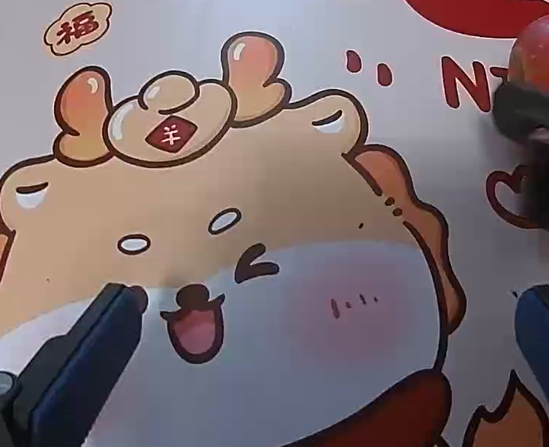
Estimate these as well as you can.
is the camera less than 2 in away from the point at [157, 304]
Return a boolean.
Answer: False
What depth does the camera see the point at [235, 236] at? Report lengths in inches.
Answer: 6.0
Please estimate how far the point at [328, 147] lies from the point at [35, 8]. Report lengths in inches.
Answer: 7.0
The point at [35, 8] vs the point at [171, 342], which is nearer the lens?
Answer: point at [171, 342]
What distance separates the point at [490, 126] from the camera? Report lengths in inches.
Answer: 7.0
